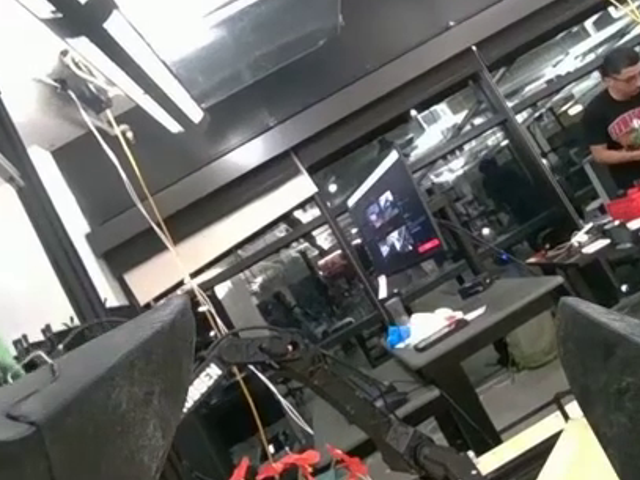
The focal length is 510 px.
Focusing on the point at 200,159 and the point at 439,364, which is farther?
the point at 200,159

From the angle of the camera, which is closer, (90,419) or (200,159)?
(90,419)

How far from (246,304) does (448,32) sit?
2373mm

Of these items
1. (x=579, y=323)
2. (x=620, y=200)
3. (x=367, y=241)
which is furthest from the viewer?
(x=620, y=200)

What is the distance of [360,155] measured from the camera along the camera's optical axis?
358.9 centimetres

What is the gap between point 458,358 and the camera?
128.6 cm

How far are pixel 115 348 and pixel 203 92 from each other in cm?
371.4

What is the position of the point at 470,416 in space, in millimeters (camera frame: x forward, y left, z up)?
(1259, -376, -438)

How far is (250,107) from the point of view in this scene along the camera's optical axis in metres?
3.543

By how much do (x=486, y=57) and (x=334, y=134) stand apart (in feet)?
3.907

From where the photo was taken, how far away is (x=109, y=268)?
12.002 feet

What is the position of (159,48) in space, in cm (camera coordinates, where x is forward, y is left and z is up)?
(291.9, 91.8, 110.2)

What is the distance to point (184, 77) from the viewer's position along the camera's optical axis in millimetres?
3304

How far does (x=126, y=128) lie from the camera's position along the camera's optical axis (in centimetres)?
360.9

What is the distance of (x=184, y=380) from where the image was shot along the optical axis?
0.101 metres

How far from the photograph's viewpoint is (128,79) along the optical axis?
2.165 metres

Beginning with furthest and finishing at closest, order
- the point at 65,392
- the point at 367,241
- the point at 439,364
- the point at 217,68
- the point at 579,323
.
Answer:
the point at 217,68
the point at 367,241
the point at 439,364
the point at 579,323
the point at 65,392

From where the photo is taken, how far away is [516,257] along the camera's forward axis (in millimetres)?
3507

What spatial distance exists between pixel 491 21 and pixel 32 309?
360.2cm

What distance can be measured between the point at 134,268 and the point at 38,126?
1.175 m

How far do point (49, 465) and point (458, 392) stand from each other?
51.98 inches

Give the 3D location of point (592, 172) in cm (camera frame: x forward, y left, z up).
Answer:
(328.8, -180.3, 44.8)

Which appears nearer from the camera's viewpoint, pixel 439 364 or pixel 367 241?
pixel 439 364
